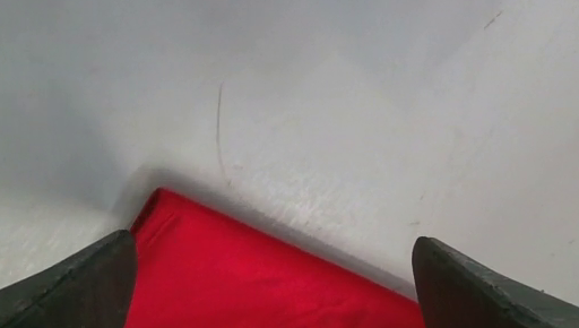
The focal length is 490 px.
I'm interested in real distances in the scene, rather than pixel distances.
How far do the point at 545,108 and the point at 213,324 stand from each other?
17.4 cm

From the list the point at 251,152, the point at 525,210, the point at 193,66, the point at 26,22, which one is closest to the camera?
the point at 26,22

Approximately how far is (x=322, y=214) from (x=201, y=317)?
63mm

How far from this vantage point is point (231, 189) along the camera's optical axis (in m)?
0.169

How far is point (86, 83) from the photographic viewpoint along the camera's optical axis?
133 millimetres

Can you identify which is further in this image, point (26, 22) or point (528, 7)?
point (528, 7)

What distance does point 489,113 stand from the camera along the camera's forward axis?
0.685 ft

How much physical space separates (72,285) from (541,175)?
225 mm

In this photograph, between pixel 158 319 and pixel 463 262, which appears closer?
pixel 463 262

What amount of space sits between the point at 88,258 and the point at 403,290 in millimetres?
161

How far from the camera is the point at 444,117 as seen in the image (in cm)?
19.8

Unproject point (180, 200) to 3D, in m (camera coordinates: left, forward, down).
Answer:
(0.036, 0.161, 0.012)

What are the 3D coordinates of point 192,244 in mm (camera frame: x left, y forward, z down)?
(34, 170, 29)

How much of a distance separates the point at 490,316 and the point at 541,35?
0.147m

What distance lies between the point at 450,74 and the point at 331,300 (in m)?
0.108

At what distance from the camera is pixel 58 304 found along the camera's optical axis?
0.096 metres

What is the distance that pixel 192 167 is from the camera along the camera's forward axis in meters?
0.159

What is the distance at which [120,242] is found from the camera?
0.138 metres

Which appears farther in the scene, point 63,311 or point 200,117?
point 200,117

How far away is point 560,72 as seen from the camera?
0.711 feet

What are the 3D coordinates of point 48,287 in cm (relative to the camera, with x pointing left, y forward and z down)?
(5.0, 9.8, 2.6)

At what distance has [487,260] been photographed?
259 millimetres

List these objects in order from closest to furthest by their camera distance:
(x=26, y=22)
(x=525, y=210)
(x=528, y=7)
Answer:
(x=26, y=22) → (x=528, y=7) → (x=525, y=210)
